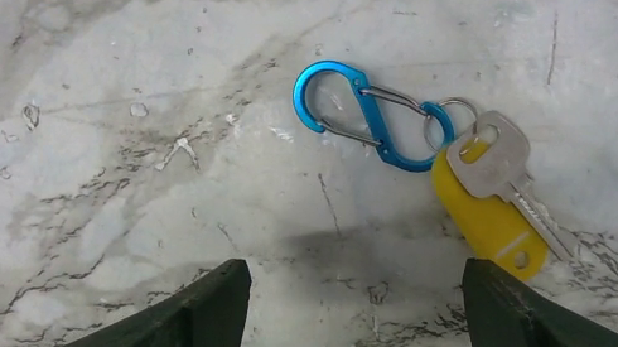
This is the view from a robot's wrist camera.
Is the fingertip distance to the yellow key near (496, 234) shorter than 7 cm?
yes
